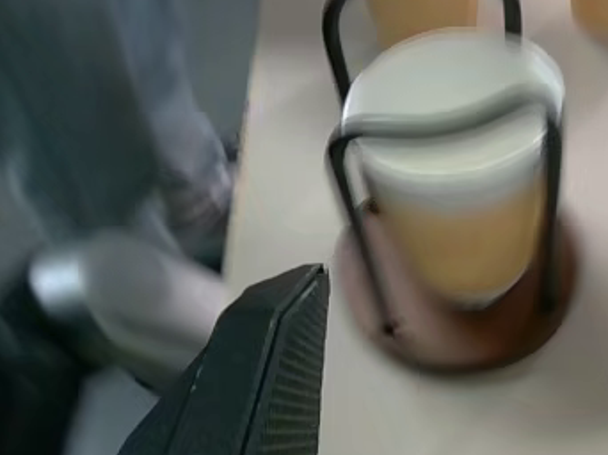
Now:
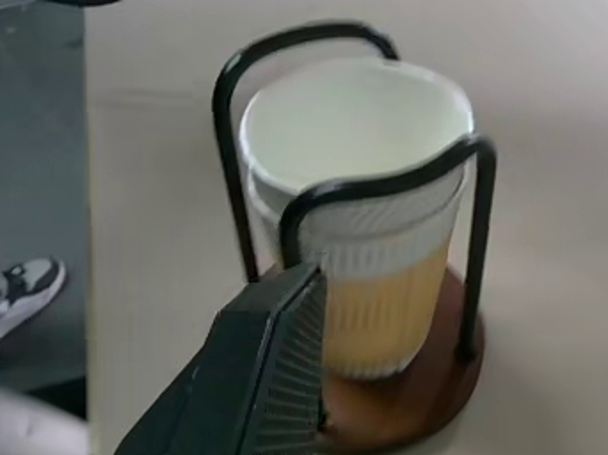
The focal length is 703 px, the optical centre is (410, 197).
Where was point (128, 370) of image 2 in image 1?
[262, 262]
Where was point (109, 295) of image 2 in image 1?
[256, 193]
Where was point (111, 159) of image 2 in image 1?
[274, 63]
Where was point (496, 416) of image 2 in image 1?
[580, 358]
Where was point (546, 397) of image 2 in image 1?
out of view
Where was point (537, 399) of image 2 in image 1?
out of view
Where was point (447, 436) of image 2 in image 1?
[527, 368]
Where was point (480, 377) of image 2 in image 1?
[573, 317]
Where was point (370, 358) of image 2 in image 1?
[462, 286]
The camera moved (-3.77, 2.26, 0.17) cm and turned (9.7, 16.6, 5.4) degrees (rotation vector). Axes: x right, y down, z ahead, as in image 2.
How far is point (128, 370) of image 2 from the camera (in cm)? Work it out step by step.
Match in image 1: (262, 262)
Lens distortion: small
Without the rotation = (262, 262) rotated by (-9.7, -16.6, -5.4) degrees = (33, 427)
Disparity in x = 33 - 128 = -95 px
Pixels from centre = 33 - 410 = -377 px
Depth = (focal length × move right - pixels from centre × move ahead) / disparity = (703 × (-3.77) - (-377) × 0.17) / (-95) = (-2650.31 - (-64.09)) / (-95) = -2586.22 / (-95) = 27.2 cm
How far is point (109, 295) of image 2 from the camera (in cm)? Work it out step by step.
Match in image 1: (256, 193)
Lens distortion: small
Without the rotation = (256, 193) rotated by (-9.7, -16.6, -5.4) degrees = (23, 348)
Disparity in x = 23 - 109 = -86 px
Pixels from centre = 23 - 410 = -387 px
Depth = (focal length × move right - pixels from centre × move ahead) / disparity = (703 × (-3.77) - (-387) × 0.17) / (-86) = (-2650.31 - (-65.79)) / (-86) = -2584.52 / (-86) = 30.1 cm
